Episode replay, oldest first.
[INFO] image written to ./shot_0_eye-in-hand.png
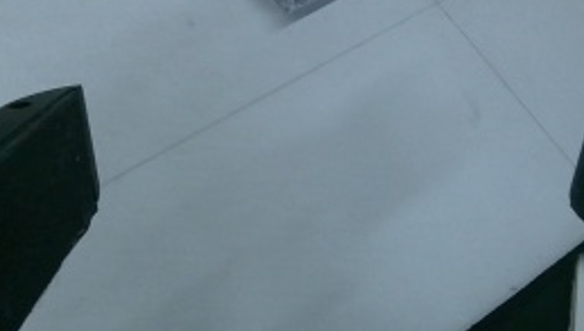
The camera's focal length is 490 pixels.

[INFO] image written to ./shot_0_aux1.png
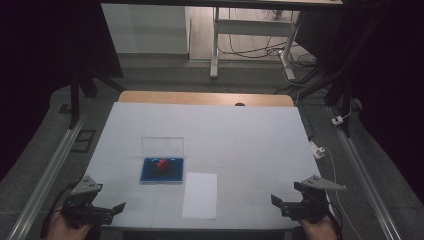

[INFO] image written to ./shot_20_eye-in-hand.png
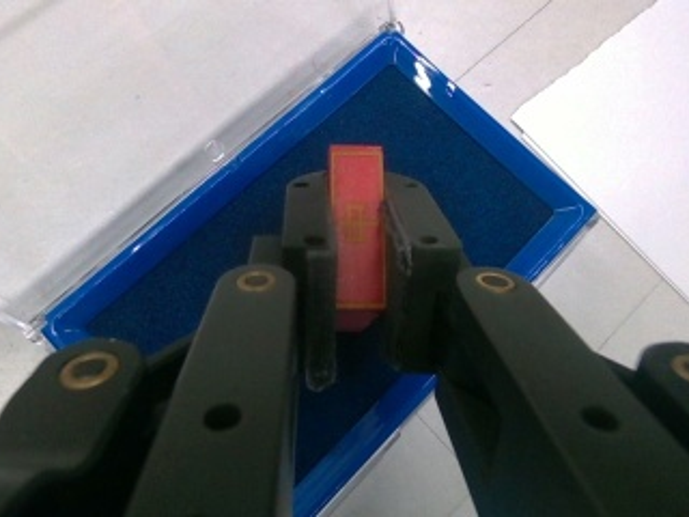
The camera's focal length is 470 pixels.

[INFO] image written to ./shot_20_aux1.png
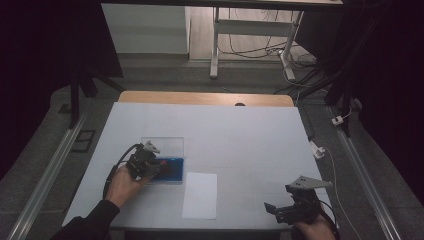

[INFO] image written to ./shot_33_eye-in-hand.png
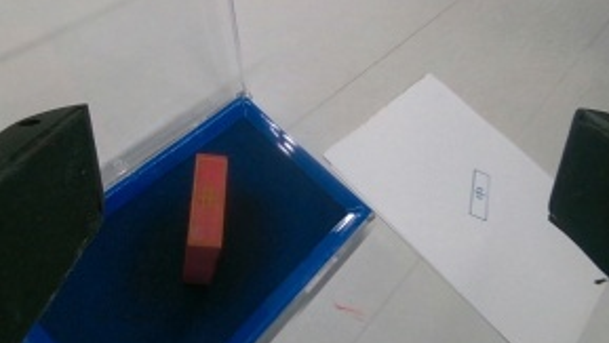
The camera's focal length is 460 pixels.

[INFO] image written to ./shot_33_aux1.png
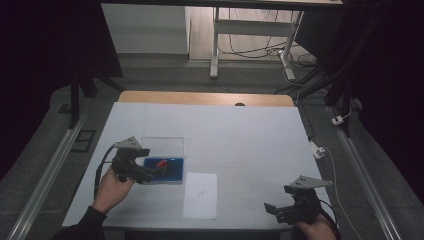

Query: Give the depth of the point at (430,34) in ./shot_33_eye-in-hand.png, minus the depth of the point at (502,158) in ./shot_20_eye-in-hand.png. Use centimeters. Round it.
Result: 17 cm.
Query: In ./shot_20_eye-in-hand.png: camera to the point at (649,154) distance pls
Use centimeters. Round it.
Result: 16 cm.
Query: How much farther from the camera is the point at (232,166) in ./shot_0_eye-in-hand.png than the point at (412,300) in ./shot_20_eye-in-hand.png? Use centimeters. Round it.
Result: 9 cm.
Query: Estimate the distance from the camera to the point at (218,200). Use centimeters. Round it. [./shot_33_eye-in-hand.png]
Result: 15 cm.
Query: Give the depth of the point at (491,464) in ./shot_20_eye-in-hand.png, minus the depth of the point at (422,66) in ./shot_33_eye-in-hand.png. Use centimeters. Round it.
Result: -22 cm.
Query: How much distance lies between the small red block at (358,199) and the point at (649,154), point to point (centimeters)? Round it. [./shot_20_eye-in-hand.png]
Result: 11 cm.
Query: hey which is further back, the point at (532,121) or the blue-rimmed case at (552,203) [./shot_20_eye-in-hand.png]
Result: The point at (532,121).
